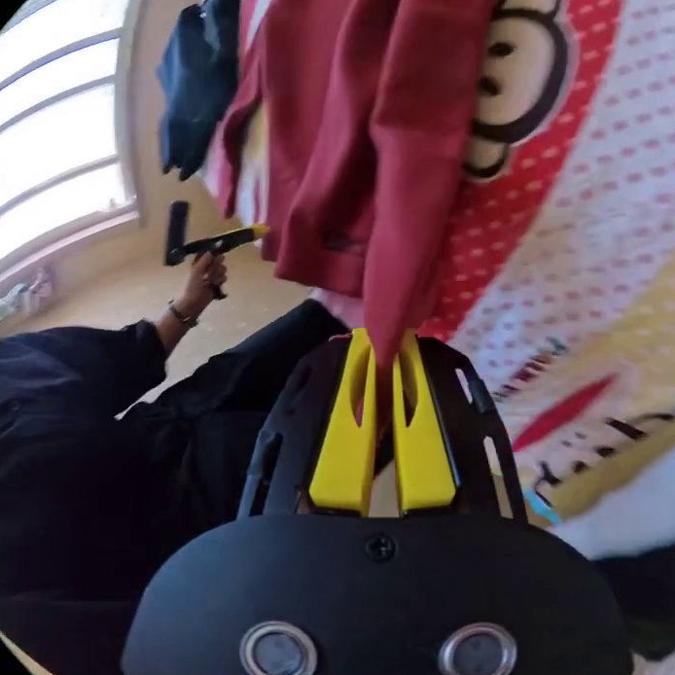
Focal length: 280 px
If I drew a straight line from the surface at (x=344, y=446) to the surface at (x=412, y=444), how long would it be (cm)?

It comes to 1.9 cm.

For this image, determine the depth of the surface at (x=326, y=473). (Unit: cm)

Looks like 6.6 cm.

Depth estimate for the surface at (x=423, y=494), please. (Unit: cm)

5.8 cm from the camera.

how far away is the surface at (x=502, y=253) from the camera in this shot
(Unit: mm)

Looks like 175 mm.

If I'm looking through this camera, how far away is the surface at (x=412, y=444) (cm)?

7.0 cm, roughly.

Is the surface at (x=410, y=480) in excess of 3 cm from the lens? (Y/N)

Y

